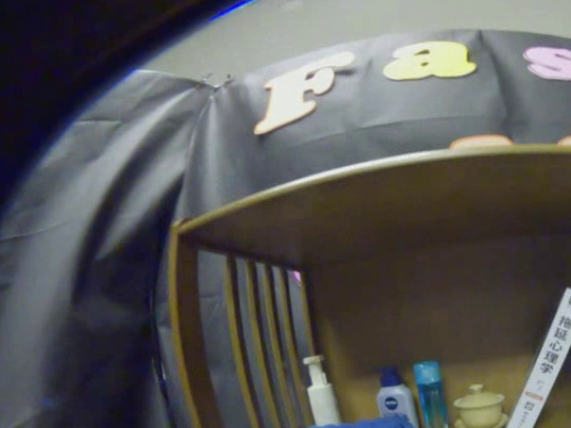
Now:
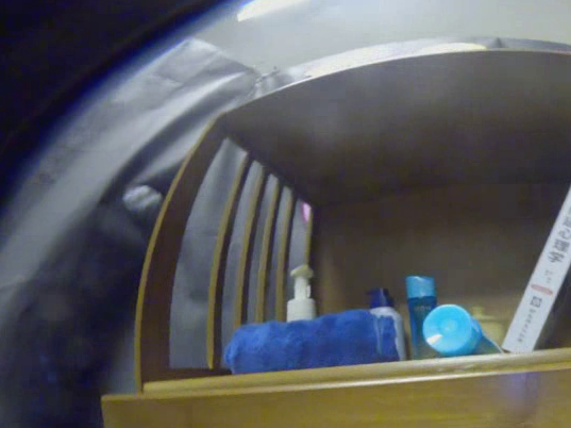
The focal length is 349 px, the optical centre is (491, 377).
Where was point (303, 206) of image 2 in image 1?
[293, 275]
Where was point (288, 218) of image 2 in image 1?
[286, 302]
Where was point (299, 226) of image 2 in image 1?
[296, 301]
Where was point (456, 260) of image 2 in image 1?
[454, 328]
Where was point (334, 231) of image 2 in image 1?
[328, 297]
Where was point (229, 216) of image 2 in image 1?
[238, 341]
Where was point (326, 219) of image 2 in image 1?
[318, 283]
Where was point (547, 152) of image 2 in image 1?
[539, 220]
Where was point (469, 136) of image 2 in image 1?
[461, 215]
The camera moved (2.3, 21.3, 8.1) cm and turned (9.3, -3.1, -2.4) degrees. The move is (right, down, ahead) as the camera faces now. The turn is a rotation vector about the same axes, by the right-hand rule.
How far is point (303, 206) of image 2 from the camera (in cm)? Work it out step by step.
In image 1: (293, 275)
Lens distortion: too large to triangulate
Depth by eye ≈ 47.2 cm
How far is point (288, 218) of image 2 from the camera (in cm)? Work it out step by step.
In image 1: (286, 302)
Lens distortion: too large to triangulate
Depth by eye ≈ 42.0 cm
